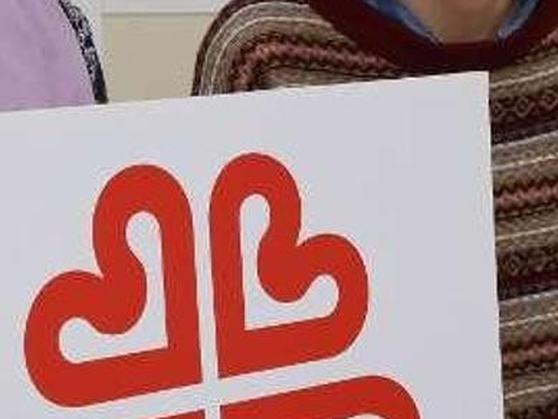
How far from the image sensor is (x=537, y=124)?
4.75 ft

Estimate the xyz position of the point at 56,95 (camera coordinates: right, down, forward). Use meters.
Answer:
(-0.18, -0.09, 1.45)

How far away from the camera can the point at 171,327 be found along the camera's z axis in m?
1.13

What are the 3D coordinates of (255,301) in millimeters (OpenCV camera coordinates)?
(-15, 58, 1159)

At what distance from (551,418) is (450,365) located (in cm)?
25

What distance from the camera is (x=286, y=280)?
1163 mm

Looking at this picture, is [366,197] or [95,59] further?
[95,59]

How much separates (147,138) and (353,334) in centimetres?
20

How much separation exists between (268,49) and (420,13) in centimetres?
13

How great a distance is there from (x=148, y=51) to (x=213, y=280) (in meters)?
1.43

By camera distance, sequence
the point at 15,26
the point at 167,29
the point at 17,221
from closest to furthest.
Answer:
the point at 17,221 < the point at 15,26 < the point at 167,29

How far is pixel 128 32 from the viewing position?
99.4 inches

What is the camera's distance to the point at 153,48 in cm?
254

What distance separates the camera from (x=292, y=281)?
117cm

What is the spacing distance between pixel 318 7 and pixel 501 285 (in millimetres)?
263

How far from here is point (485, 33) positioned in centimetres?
149

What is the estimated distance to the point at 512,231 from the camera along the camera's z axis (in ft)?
4.73

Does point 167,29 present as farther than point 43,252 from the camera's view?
Yes

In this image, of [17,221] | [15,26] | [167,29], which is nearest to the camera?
[17,221]

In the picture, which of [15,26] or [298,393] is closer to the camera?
[298,393]

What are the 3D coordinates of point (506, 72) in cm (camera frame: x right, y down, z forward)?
(18, -11, 145)

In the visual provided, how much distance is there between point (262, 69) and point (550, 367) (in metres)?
0.33

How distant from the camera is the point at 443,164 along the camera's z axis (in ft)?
4.05
